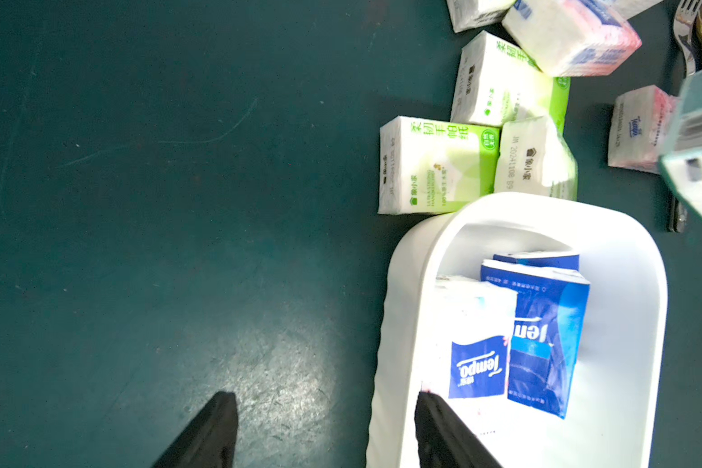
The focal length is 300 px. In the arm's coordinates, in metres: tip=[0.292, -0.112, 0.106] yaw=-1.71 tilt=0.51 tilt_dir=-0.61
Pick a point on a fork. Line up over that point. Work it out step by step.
Fork: at (676, 217)
Spot straight below the gripper: (291, 326)
Error right in the image ≈ 0.330 m
Error up in the image ≈ 0.066 m
Image right, in the arm's axes = (cos(yaw), sin(yaw)) = (cos(-1.71), sin(-1.71)) = (-0.139, -0.990)
Image up, in the arm's axes = (-sin(yaw), cos(yaw)) = (0.990, -0.139)
Move = error right × image right + error up × image up = 0.330 × (-0.139, -0.990) + 0.066 × (0.990, -0.139) = (0.019, -0.336) m
New position = tip + move = (0.292, -0.112) + (0.019, -0.336) = (0.311, -0.448) m
Length of the move = √(0.019² + (-0.336)²) = 0.337 m
Lined up before moving (within 0.02 m)? 0.337 ≥ 0.02, so no
